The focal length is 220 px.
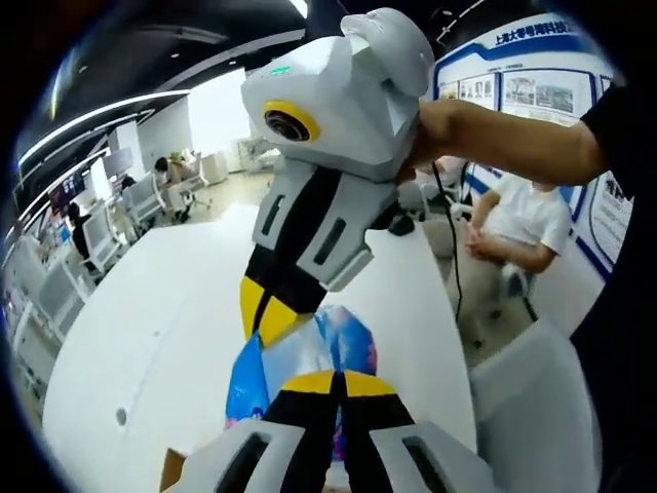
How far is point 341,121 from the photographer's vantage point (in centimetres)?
6.7

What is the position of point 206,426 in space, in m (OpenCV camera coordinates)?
(-0.198, 0.235, 0.213)

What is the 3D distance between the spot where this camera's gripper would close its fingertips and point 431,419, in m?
0.230

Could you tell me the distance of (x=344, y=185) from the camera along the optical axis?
11.0 centimetres

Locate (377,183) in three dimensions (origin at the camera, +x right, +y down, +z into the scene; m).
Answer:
(0.019, -0.044, 0.104)

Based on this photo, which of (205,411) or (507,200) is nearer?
(205,411)

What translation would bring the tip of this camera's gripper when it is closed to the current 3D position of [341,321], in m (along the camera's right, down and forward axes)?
(0.004, -0.017, 0.009)

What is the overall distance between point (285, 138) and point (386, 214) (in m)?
0.071

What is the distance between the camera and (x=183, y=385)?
0.848 feet

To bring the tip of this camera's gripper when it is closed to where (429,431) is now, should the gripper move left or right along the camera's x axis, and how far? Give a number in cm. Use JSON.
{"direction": "right", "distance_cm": 3.1}

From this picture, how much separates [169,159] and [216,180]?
4.964ft

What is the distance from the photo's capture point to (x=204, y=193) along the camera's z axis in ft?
10.795

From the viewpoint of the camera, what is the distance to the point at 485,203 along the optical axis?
884mm

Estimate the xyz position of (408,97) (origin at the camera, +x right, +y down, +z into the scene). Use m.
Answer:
(0.030, -0.076, 0.070)

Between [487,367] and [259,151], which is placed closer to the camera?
[487,367]

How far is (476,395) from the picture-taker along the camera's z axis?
0.816 feet

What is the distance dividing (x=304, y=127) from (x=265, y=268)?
0.081 m

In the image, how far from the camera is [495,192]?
84.9cm

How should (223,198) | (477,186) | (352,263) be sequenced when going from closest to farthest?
(352,263)
(477,186)
(223,198)

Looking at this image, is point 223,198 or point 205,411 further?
point 223,198

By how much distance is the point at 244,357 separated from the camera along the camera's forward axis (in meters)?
0.121

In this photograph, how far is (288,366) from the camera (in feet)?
0.387

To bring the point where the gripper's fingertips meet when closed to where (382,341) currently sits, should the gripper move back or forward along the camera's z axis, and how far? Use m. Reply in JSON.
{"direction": "forward", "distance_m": 0.213}

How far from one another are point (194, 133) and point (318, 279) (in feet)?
17.840

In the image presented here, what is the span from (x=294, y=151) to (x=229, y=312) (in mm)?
374

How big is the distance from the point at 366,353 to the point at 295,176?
120mm

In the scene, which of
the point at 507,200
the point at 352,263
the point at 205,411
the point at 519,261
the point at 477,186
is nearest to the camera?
the point at 352,263
